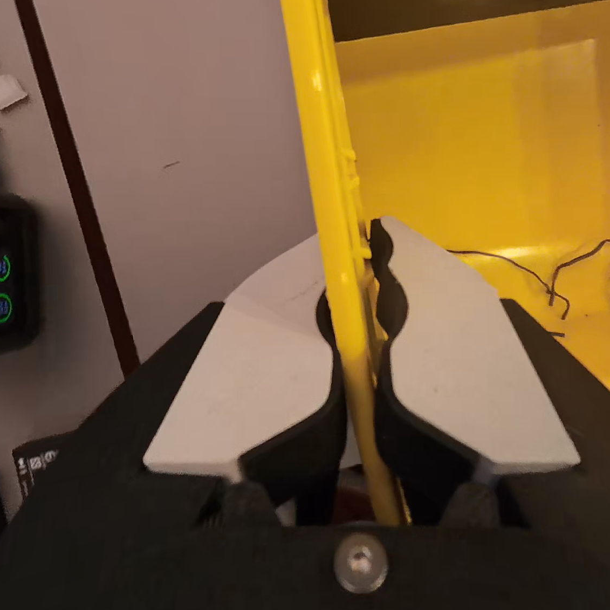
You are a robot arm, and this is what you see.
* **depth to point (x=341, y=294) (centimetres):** 8.6
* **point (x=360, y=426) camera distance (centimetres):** 9.4
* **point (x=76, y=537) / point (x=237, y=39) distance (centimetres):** 21.4
